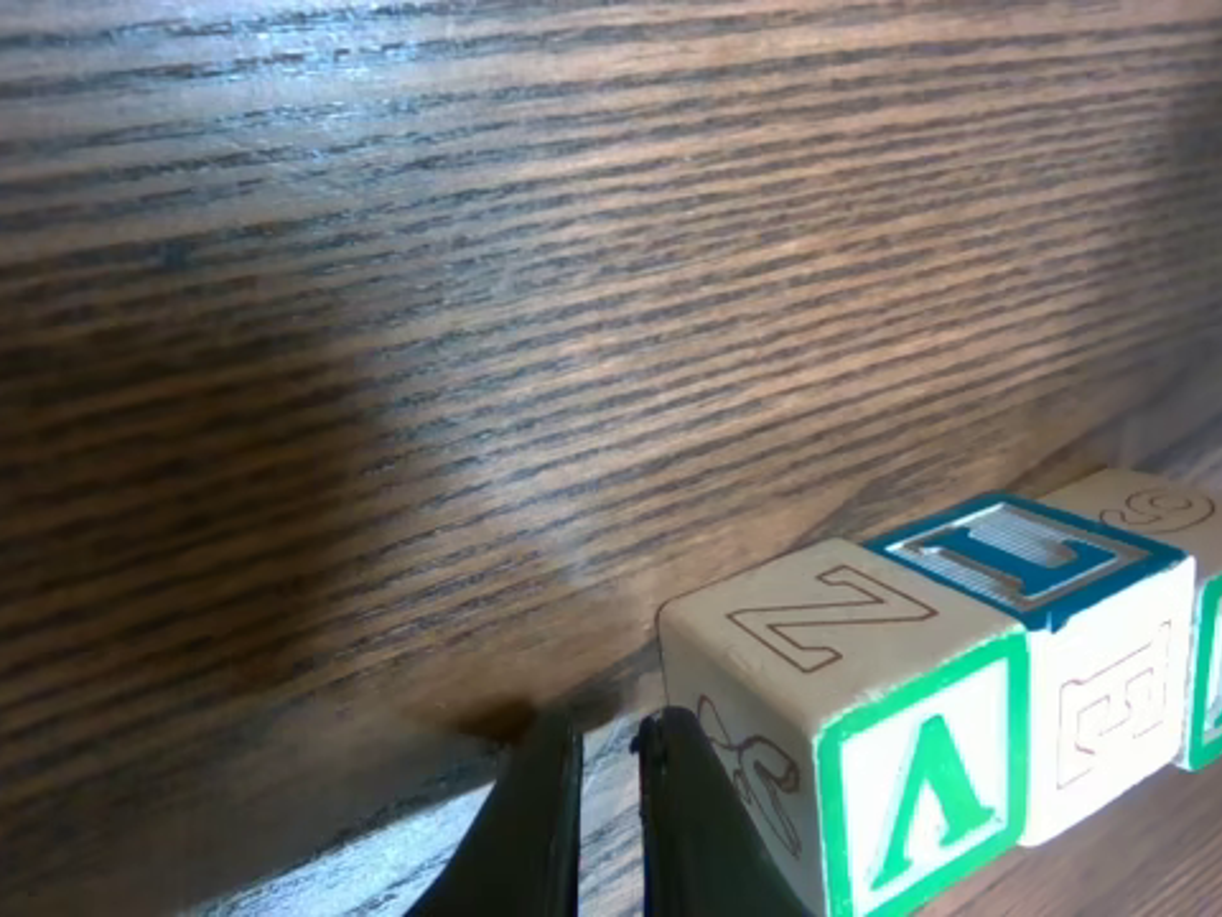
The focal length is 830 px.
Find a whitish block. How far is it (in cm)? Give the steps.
Pixel: (1093, 584)
Edges: (1000, 496), (1145, 776)
Size in the image = sqrt((1145 - 1000)**2 + (776 - 496)**2) = 315 px
Physical size ~ 4.0 cm
Distance from the camera = focal length * physical size / size in the image = 830 * 4.0 / 315 = 10.5 cm
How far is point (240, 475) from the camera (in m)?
0.079
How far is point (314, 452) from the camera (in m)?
0.081
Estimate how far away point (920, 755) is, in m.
0.085
